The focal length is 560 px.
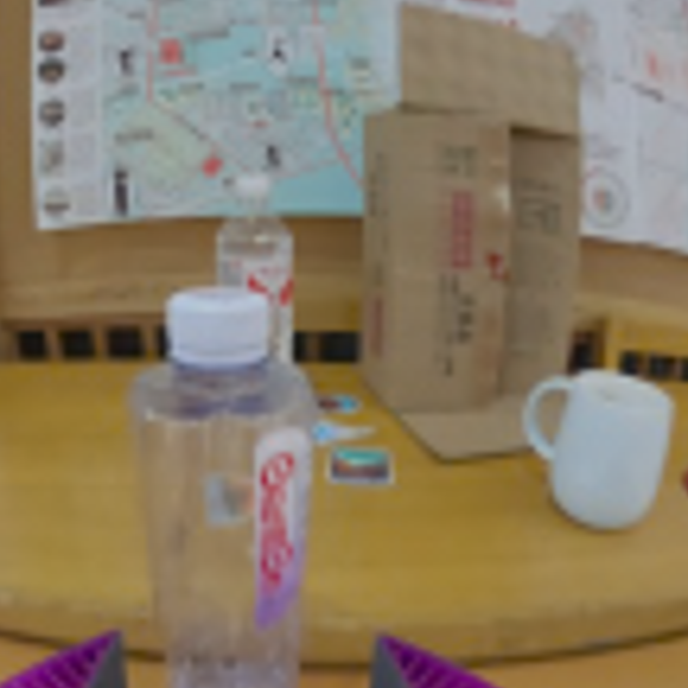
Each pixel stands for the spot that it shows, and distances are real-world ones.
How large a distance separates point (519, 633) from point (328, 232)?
552 millimetres

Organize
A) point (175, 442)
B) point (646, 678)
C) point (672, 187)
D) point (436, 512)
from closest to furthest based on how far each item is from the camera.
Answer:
point (175, 442), point (646, 678), point (436, 512), point (672, 187)

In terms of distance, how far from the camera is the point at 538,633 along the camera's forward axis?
0.293 meters

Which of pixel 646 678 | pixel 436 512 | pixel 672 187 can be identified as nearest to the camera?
pixel 646 678

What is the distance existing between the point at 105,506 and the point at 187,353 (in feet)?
0.851

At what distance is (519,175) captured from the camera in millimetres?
553

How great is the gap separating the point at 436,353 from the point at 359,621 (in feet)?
1.015

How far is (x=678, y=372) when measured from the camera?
80.8 centimetres

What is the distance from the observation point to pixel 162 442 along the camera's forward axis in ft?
0.517

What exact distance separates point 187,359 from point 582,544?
32.0 cm

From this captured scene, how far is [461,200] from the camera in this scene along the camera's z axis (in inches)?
19.85

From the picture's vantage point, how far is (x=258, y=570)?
6.69 inches

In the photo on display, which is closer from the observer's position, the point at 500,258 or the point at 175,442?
the point at 175,442

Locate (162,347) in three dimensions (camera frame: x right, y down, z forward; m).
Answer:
(-0.257, 0.000, 0.770)

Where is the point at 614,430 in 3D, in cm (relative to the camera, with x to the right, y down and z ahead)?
(18.7, 5.1, 34.6)

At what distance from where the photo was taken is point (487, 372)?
556 millimetres

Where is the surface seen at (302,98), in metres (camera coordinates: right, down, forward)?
(-0.041, -0.316, 0.665)

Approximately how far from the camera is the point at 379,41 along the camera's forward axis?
64.9 cm

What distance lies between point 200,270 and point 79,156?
0.233m

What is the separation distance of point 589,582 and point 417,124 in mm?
397

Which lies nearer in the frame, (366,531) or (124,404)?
(366,531)

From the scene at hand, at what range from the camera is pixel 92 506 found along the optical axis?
1.196 ft

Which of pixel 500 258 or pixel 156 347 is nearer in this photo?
pixel 500 258
